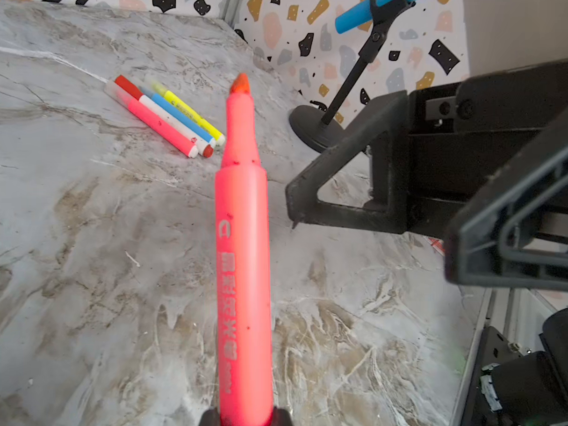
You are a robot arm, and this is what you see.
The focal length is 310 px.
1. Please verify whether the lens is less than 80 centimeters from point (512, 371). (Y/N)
Y
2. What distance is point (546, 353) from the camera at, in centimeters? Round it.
about 33 centimeters
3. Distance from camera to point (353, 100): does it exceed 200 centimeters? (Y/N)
N
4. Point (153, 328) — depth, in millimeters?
about 233 millimeters
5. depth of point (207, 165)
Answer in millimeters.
about 390 millimeters
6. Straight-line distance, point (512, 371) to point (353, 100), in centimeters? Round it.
about 51 centimeters
